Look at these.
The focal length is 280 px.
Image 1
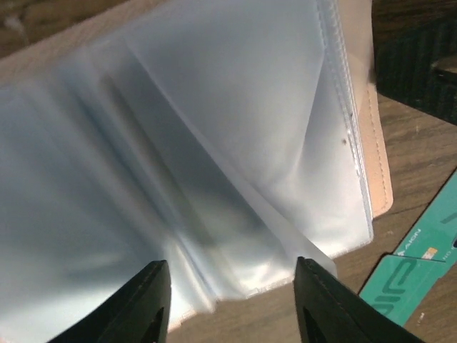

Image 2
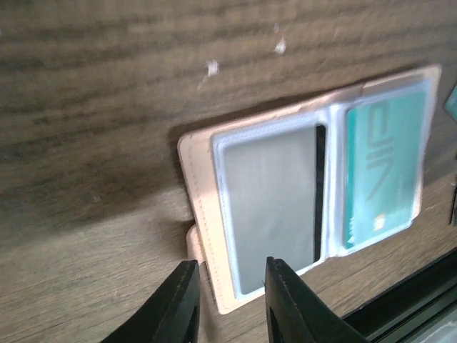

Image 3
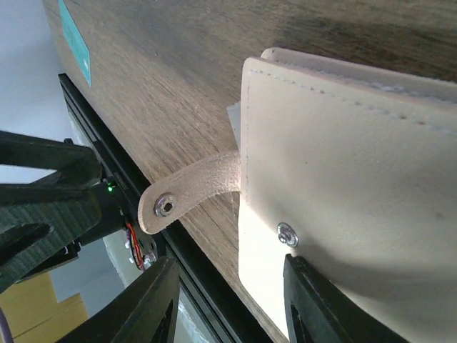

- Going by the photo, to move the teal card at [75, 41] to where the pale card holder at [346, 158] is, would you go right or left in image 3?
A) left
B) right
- B)
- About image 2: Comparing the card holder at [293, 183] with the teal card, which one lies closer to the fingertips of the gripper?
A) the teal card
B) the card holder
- B)
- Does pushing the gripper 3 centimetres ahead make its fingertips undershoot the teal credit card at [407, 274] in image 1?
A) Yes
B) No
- A)
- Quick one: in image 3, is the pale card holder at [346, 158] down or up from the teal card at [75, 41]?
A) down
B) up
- A)
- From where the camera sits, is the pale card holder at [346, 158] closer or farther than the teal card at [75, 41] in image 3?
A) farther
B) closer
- B)
